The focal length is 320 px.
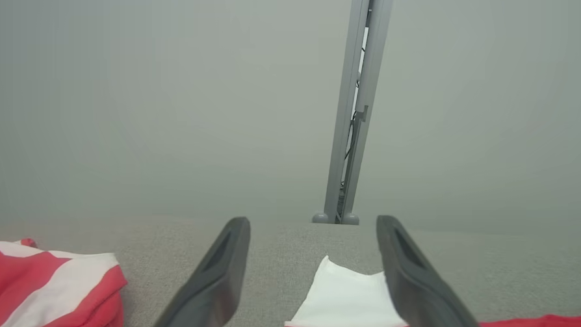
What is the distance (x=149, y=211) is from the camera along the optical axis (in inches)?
30.11

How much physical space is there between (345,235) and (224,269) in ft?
1.24

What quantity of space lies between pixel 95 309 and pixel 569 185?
97.9cm

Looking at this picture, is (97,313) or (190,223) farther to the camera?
(190,223)

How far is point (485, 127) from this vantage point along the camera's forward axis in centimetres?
69.3

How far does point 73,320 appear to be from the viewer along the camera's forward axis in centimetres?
21.6

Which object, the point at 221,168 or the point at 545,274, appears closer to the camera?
the point at 545,274

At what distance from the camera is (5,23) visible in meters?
0.64

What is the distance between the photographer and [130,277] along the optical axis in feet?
1.05

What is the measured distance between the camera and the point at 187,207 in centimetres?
76.1

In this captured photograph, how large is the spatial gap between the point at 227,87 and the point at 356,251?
436mm

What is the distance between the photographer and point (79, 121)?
70.1cm

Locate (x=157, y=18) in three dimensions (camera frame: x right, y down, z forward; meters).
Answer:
(-0.241, -0.263, 0.635)

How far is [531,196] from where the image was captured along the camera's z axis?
0.74 m

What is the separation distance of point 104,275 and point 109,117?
517 mm

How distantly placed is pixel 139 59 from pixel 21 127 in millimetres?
302

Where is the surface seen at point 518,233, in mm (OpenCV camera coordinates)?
(602, 180, 775)

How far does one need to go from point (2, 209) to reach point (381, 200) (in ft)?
2.93

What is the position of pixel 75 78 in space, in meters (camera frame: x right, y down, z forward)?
(-0.419, -0.164, 0.673)

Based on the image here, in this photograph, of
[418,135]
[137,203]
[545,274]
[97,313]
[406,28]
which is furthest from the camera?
[137,203]

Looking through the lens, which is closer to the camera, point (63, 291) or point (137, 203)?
point (63, 291)

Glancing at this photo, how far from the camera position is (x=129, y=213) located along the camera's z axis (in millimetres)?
767

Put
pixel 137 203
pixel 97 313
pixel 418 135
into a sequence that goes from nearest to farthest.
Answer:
1. pixel 97 313
2. pixel 418 135
3. pixel 137 203
